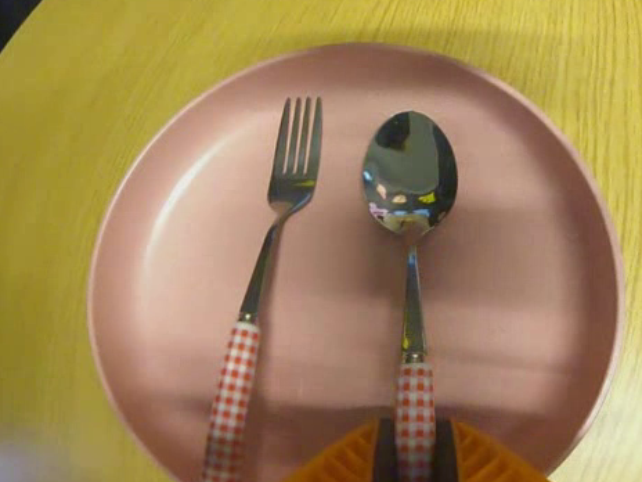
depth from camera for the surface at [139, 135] About 9.3 inches from the camera.
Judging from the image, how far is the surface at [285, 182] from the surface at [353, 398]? Straight line: 4.0 inches.
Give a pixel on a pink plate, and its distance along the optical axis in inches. [525, 193], 6.1 inches
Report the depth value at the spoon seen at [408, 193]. I'd say 6.5 inches.
